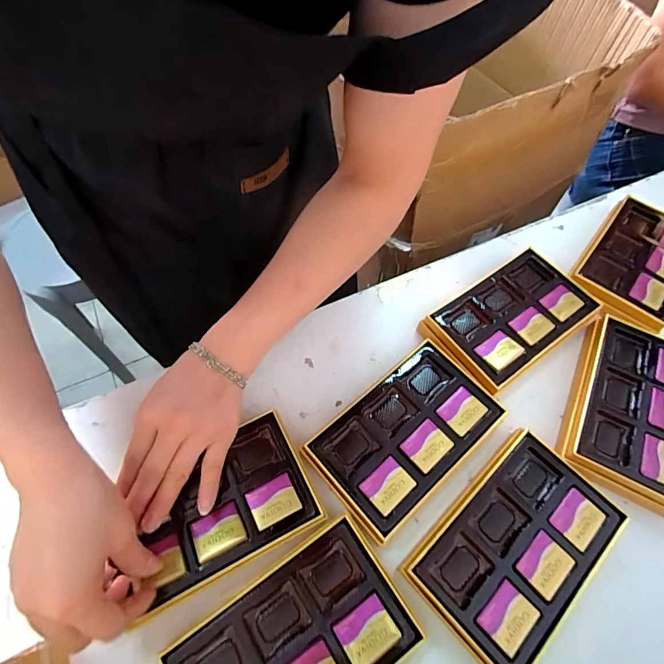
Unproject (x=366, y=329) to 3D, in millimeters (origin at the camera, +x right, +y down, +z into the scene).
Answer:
(38, -3, 439)

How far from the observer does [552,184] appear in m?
0.762

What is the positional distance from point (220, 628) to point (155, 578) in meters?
0.060

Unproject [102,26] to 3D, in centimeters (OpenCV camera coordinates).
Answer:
(-13.1, -17.5, 22.7)

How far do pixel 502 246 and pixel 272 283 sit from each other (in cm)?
32.3

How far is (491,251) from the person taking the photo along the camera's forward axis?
0.508 m

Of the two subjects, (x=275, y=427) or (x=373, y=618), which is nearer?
(x=373, y=618)

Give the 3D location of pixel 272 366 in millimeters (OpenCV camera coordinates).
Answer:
(-62, 36, 411)

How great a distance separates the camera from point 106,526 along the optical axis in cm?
24.6

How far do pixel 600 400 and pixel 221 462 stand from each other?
1.170 feet

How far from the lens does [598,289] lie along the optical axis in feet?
1.443

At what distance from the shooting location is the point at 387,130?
10.34 inches

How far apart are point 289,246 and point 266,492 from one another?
0.210 meters

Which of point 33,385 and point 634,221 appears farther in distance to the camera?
point 634,221

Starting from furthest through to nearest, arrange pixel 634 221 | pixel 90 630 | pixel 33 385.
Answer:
pixel 634 221 > pixel 33 385 > pixel 90 630

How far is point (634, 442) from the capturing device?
0.362 metres

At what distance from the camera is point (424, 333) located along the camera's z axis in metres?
0.418

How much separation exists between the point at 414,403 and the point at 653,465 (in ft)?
0.691

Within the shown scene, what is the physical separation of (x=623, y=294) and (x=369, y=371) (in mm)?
290

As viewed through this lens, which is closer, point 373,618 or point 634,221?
point 373,618

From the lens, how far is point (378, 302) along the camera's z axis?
45.5 cm

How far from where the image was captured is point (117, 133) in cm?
31.4

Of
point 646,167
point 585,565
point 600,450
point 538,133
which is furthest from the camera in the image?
point 646,167
